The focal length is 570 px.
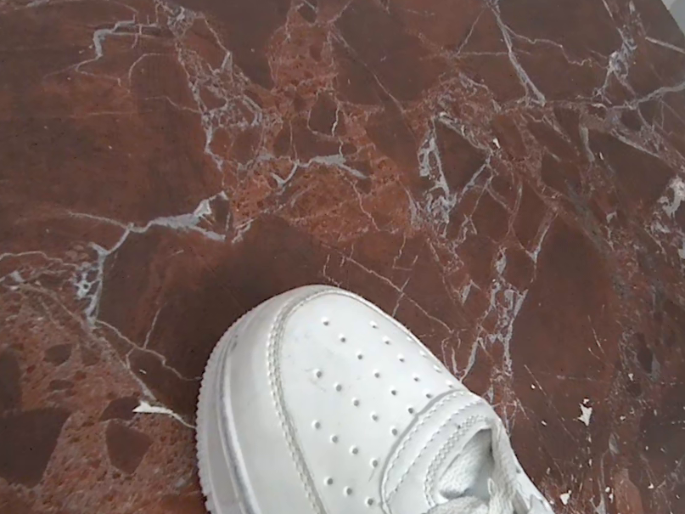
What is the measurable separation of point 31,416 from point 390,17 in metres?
0.29

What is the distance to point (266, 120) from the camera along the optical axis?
29.5cm

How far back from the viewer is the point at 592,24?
499 millimetres

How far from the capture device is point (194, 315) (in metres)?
0.23

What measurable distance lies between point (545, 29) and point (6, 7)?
361mm

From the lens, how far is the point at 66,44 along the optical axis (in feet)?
0.87

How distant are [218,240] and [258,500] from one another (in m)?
0.11

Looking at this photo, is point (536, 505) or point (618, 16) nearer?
point (536, 505)

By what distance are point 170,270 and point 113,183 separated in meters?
0.04

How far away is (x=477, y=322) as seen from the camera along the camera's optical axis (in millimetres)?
299

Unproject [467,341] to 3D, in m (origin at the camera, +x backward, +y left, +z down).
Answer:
(-0.290, -0.065, 0.042)

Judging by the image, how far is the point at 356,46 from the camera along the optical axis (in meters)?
0.35

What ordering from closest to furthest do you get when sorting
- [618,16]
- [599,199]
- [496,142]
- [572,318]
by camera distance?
[572,318] → [496,142] → [599,199] → [618,16]

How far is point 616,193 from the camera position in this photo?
0.41 meters

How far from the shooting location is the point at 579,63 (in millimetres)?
463

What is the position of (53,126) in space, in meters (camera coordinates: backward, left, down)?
(-0.244, 0.116, -0.047)

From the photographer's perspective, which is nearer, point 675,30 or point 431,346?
point 431,346

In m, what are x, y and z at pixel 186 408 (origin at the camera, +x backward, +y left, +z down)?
(-0.214, 0.059, 0.055)

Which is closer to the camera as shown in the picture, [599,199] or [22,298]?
[22,298]

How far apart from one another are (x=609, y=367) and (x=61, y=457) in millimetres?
291

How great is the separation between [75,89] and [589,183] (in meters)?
0.32

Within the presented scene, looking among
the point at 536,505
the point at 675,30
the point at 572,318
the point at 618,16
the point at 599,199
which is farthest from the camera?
the point at 675,30

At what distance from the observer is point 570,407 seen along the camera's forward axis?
0.30 m
